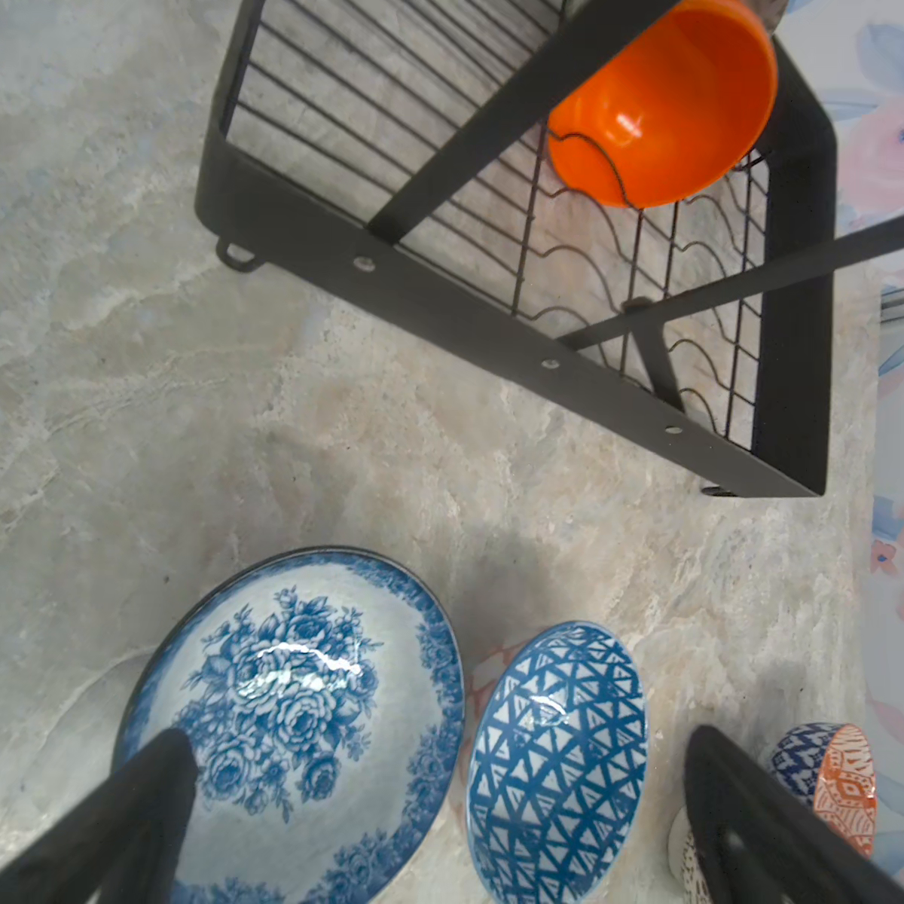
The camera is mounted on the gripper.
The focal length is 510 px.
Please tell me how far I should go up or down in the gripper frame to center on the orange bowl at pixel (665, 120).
Approximately 0.124 m up.
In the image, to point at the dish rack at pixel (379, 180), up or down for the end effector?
Up in the wrist-cam view.
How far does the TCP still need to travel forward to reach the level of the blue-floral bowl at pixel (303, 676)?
0.093 m in the pointing direction.
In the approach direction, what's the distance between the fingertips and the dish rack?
Close to 0.225 m.
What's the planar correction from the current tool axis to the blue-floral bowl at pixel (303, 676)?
Move 0.056 m left and 0.082 m down.
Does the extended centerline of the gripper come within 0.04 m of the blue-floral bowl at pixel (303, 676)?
No.
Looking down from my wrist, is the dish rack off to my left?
Yes.
